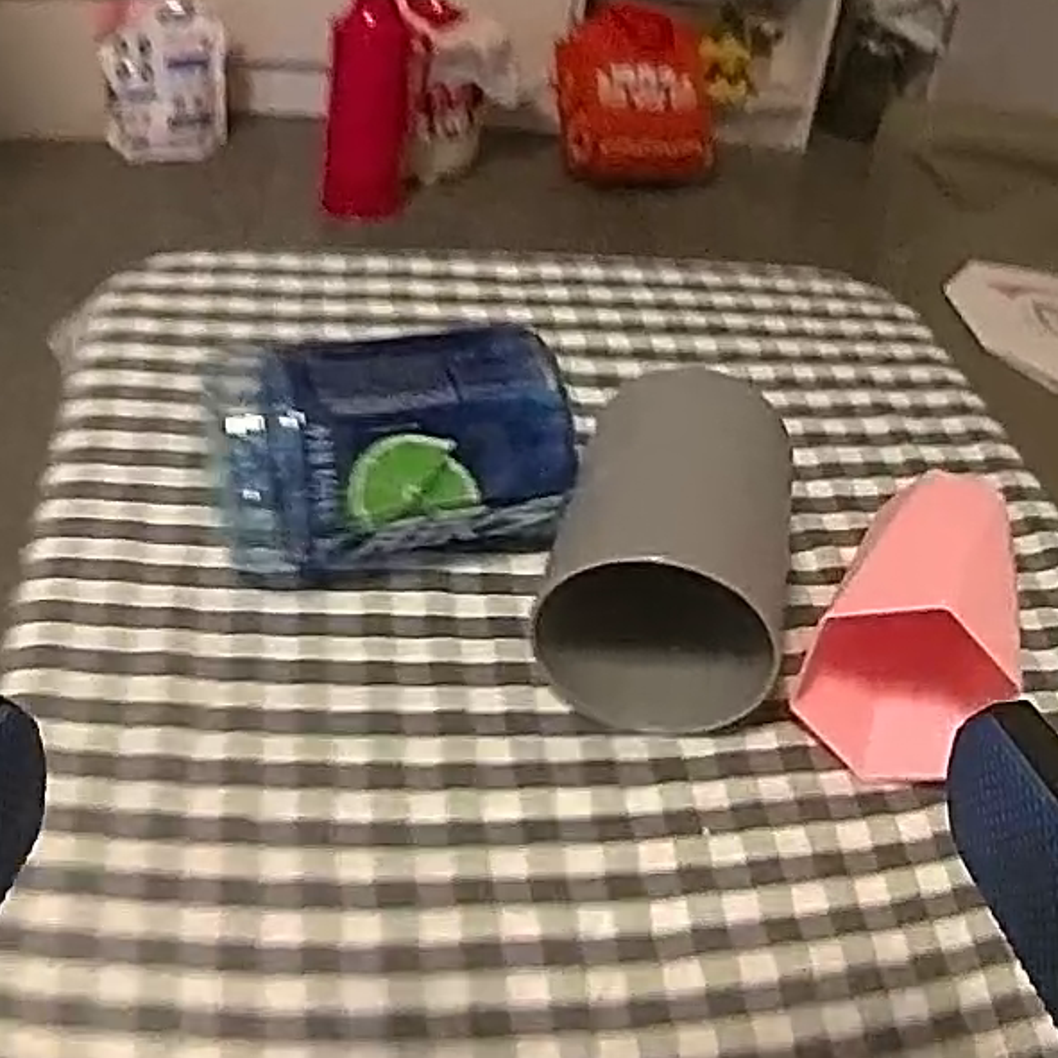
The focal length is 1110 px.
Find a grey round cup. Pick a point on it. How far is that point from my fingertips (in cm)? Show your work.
Where the fingertips would meet: at (491, 679), depth ≈ 13.1 cm
Grey round cup: at (657, 618), depth ≈ 34.7 cm
Forward = object depth - fingertip depth = 34.7 - 13.1 = 21.6 cm
Right of the fingertips ≈ 5.3 cm
Down from the fingertips ≈ 3.8 cm
Distance = sqrt(forward^2 + right^2 + down^2) = sqrt(21.6^2 + 5.3^2 + 3.8^2) = 22.6 cm
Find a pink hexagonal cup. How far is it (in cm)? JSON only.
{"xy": [915, 650], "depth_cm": 32.0}
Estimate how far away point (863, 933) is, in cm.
26.4
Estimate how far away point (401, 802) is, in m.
0.29
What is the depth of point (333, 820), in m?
0.28
